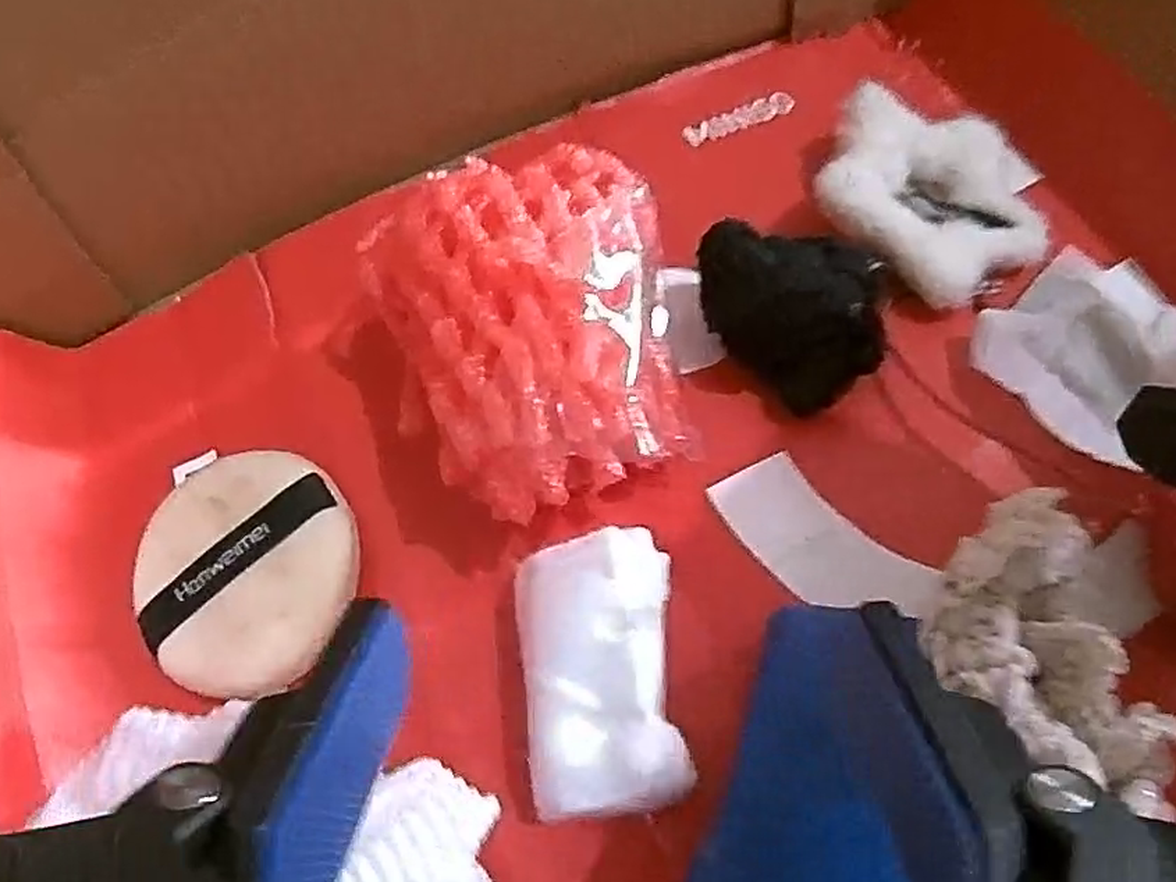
Seen by the camera, which item is not farther right, the round powder puff or the beige knit rag? Answer: The round powder puff
If the image were rotated by 180 degrees, would the beige knit rag lie to the right or left of the round powder puff? Answer: Left
